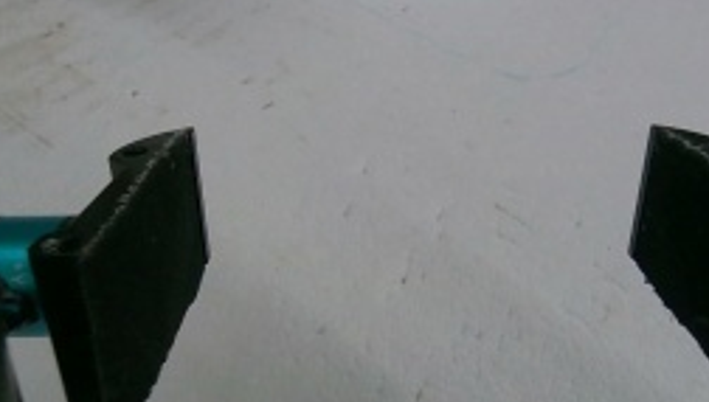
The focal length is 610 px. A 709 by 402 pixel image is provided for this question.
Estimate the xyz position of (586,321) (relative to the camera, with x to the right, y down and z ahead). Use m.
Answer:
(0.064, 0.033, 0.165)

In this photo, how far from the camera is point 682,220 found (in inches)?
3.79

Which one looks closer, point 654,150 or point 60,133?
point 654,150

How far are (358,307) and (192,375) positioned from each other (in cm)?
4.4

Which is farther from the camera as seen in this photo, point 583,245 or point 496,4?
point 496,4

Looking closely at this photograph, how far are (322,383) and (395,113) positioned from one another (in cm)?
10.3

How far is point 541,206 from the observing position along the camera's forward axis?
192 millimetres

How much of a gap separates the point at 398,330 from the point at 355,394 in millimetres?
21

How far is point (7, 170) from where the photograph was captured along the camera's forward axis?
0.176 metres

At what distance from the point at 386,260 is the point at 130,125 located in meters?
0.092

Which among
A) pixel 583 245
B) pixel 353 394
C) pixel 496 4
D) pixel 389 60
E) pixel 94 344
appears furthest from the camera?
pixel 496 4

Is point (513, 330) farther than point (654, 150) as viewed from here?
Yes

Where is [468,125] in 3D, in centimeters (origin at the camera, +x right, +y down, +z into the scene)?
(4.0, -2.7, 21.4)

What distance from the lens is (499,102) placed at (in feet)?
0.736

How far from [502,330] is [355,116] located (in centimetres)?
8.9

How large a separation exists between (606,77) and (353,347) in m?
0.162

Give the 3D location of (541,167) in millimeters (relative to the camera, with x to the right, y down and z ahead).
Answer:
(63, -11, 204)

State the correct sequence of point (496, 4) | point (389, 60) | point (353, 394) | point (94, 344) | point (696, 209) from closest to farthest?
1. point (94, 344)
2. point (696, 209)
3. point (353, 394)
4. point (389, 60)
5. point (496, 4)

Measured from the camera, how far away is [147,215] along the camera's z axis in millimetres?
88

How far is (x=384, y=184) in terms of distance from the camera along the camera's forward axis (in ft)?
0.624

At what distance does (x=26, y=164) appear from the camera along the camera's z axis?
17.9 cm

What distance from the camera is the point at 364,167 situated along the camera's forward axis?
194 mm

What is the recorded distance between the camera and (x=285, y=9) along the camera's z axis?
248 millimetres
